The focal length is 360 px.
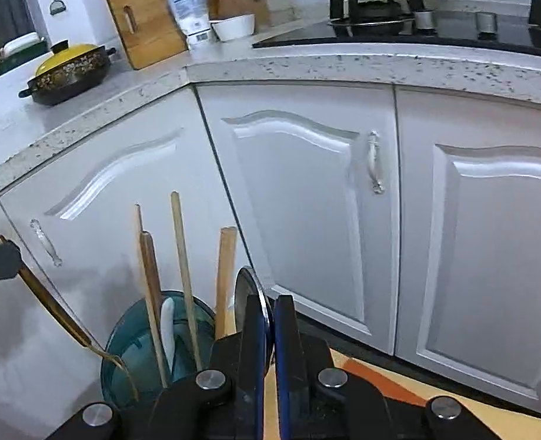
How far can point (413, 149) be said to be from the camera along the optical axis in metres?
0.497

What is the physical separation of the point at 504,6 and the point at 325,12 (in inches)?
22.30

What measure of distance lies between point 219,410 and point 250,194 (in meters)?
0.784

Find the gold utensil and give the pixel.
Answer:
[63,316]

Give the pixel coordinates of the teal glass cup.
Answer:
(139, 357)

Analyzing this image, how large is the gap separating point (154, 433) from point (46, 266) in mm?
668

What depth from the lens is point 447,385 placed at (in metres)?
0.732

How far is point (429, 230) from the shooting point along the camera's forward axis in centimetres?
55.7

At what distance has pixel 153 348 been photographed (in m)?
0.323

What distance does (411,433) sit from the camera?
66mm

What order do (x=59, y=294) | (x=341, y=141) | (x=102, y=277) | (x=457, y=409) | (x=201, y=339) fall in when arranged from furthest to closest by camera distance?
1. (x=102, y=277)
2. (x=59, y=294)
3. (x=341, y=141)
4. (x=201, y=339)
5. (x=457, y=409)

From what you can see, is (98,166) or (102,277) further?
(102,277)

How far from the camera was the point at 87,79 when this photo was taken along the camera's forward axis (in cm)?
83.2

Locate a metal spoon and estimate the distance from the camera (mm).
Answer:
[248,289], 129 mm

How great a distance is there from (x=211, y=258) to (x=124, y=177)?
1.109 ft

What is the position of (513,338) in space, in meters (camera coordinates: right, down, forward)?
(0.454, 0.221, 0.541)

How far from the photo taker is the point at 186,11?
871 millimetres

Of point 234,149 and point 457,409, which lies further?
point 234,149

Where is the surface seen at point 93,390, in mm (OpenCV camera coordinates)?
(-424, 414, 729)

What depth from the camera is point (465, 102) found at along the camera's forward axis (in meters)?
0.401
